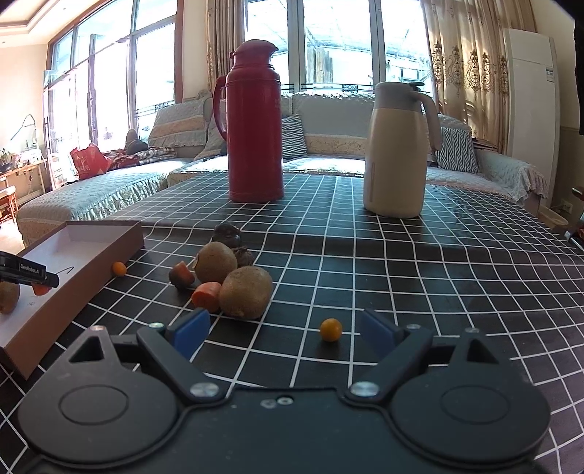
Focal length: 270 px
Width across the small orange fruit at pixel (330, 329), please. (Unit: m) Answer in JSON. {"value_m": 0.021}
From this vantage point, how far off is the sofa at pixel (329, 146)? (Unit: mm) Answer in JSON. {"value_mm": 1842}
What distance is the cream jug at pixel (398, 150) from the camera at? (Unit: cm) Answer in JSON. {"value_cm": 44.7}
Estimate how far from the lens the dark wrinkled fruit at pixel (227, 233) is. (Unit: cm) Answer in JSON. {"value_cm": 41.0}
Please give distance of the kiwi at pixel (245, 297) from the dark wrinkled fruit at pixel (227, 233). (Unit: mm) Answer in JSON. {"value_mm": 175}
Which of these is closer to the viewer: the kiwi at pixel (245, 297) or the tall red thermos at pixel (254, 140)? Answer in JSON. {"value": "kiwi"}
